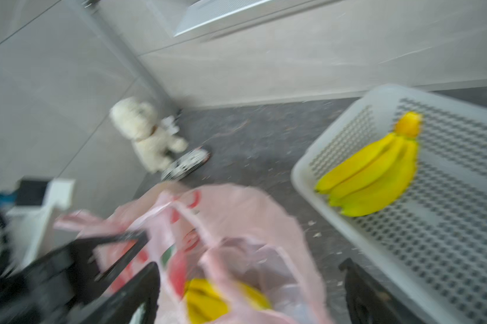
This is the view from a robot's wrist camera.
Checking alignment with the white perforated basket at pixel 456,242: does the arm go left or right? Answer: In the photo, the white perforated basket is found to the right of the gripper.
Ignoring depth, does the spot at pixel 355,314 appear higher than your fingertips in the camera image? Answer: No.
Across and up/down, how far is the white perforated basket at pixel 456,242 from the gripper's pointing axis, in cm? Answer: The in-plane displacement from the gripper axis to the white perforated basket at pixel 456,242 amounts to 30.7 centimetres to the right and 15.4 centimetres down.
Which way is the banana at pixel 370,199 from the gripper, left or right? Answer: Relative to the gripper, the banana at pixel 370,199 is on the right.
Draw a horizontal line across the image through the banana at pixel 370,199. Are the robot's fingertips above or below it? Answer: The robot's fingertips appear below the banana at pixel 370,199 in the image.
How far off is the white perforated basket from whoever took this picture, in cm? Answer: Judging by eye, the white perforated basket is 30.2 centimetres from the camera.
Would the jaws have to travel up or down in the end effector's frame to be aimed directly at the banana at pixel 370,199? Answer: To aim directly at the banana at pixel 370,199, the end effector must shift, in its own frame, down.
